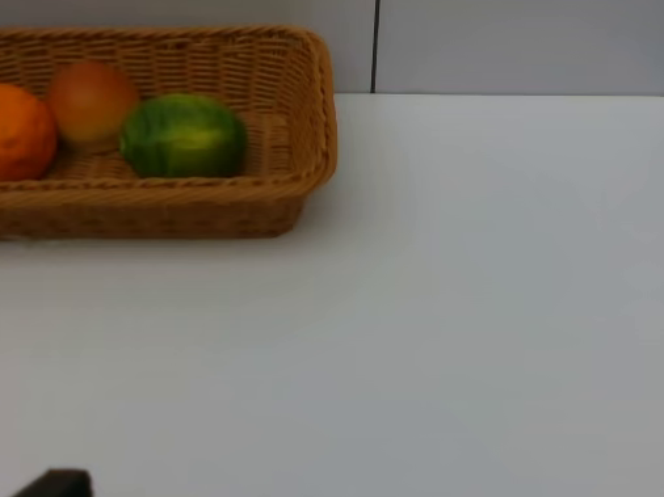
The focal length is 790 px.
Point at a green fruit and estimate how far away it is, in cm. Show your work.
Position in the image: (179, 134)
Endpoints: (121, 135), (246, 135)
Span in the image = 246 − 121 = 125 px
Actual span ≈ 8.3 cm
Depth = focal length × actual span ÷ span in the image = 790 × 8.3 ÷ 125 = 52.5 cm
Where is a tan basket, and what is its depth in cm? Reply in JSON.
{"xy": [269, 72], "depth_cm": 63.0}
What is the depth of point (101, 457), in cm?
42.4
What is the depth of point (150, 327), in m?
0.488
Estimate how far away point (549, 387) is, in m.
0.463
